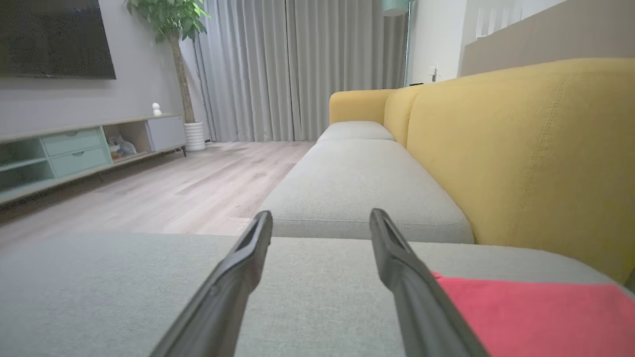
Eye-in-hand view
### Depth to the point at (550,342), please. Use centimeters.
17.3 cm

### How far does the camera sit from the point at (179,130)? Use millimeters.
2745 mm

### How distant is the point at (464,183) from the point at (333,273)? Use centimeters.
52.7 cm

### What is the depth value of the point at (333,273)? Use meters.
0.338 m

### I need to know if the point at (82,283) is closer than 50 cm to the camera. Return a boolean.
true

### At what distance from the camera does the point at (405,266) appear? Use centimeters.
7.6 cm

